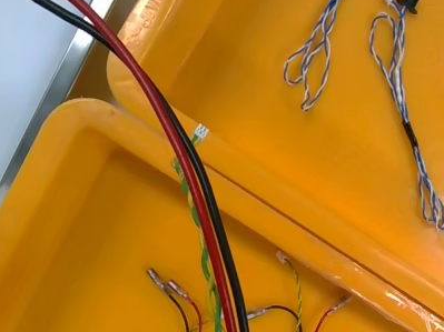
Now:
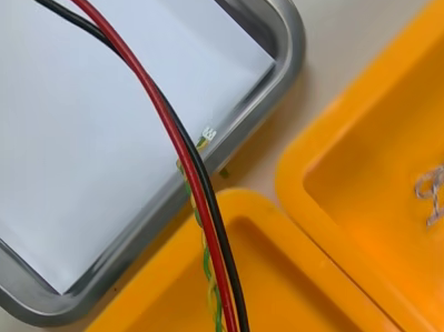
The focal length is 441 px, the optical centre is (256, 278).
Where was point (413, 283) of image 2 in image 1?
[306, 175]
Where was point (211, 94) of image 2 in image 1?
[50, 20]
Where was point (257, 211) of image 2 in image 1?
[98, 118]
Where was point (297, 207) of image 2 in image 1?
[138, 104]
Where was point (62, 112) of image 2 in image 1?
out of view
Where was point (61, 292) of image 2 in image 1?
out of view
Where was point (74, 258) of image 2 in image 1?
out of view
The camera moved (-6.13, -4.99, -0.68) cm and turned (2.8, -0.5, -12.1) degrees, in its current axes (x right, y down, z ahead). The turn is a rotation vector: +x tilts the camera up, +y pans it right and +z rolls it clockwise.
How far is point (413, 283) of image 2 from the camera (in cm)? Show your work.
Same point in image 1: (306, 175)
Lens distortion: small
Corrected for the turn = (306, 175) rotated by (-2.8, 0.5, 12.1) degrees = (327, 210)
Shift in x = 327 − 413 = -86 px
Pixels from centre = 327 − 256 = 71 px
Depth = (focal length × move right − pixels from centre × move ahead) / shift = (441 × (-6.13) − 71 × (-0.68)) / (-86) = (-2703.33 − (-48.28)) / (-86) = -2655.05 / (-86) = 30.9 cm
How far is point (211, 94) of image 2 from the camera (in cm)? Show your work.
Same point in image 1: (50, 20)
Lens distortion: too large to triangulate
Depth ≈ 28.4 cm
